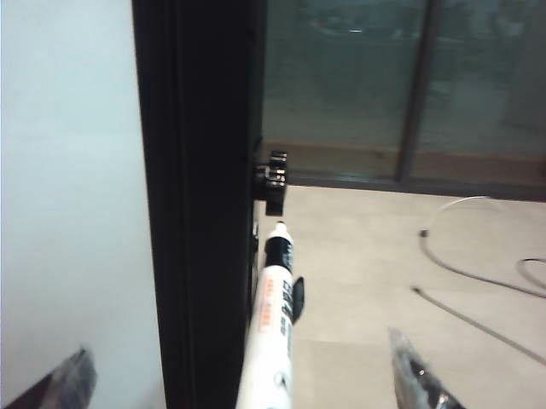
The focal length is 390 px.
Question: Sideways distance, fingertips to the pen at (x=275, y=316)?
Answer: right 7 millimeters

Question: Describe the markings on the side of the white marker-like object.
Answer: It has reddish-orange and dark printed lettering along its white body.

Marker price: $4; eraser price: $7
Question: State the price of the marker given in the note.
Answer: $4

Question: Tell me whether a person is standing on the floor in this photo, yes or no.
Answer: No, nobody is there.

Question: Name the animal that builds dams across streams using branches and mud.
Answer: The beaver builds dams across streams using branches and mud.

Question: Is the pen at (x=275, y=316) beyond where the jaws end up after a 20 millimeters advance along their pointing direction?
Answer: yes

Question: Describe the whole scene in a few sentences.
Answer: A white marker-like object with a dark section near its tip stands close to a thick black post or frame edge, beside a pale white panel. Behind it is a light floor with loose cables lying on it, and dark-framed glass panels at the back. Parts of the gripper show at the bottom corners.

